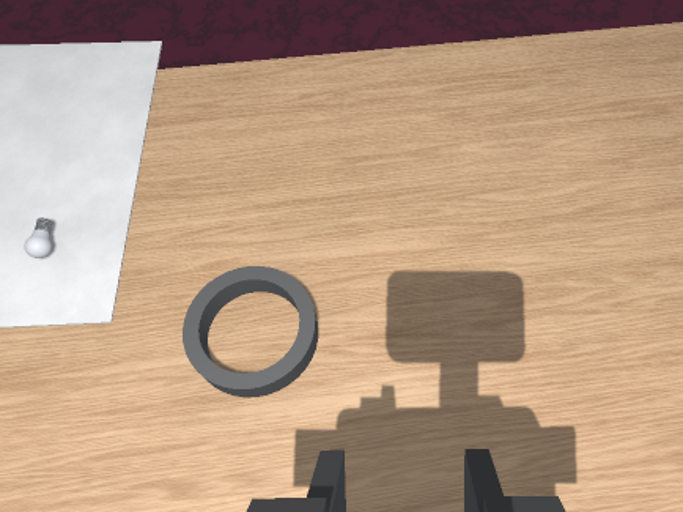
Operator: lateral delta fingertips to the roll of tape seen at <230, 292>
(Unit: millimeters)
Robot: Left 138mm.
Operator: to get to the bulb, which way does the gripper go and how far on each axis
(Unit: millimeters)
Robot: Left 297mm, up 35mm, forward 313mm.
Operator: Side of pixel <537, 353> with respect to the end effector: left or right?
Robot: Right.
